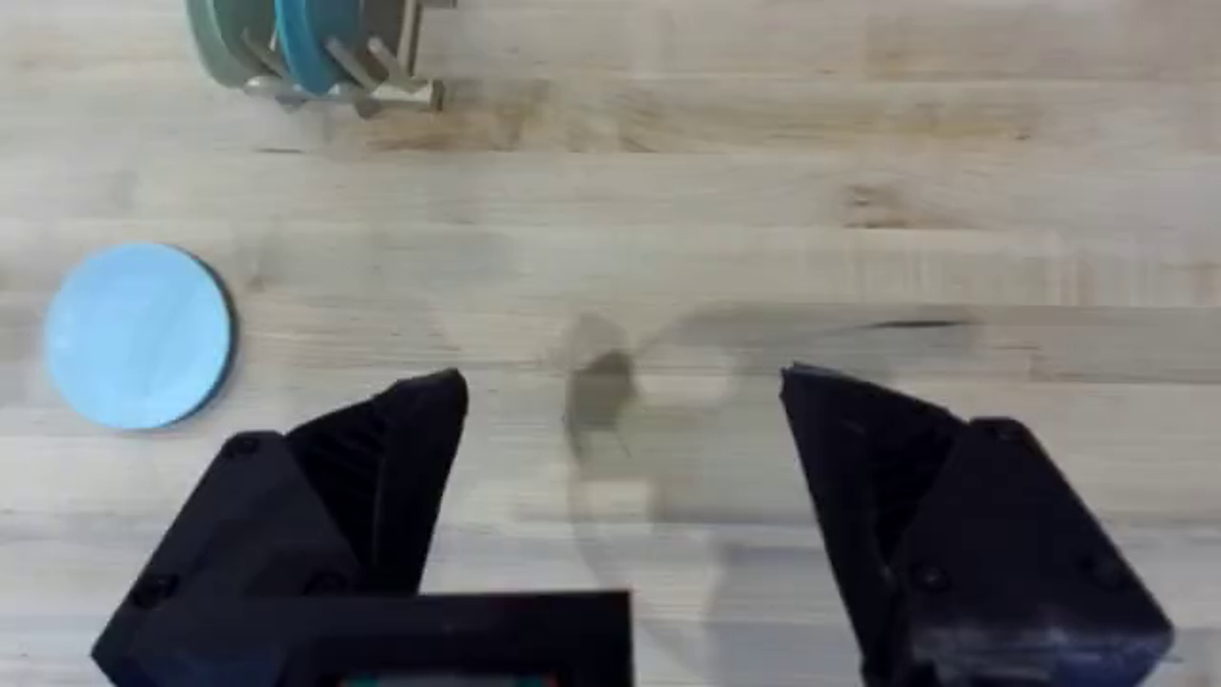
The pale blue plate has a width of 0.12 meters.
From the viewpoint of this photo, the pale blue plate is 0.43 meters away.
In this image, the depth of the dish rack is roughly 0.40 meters.
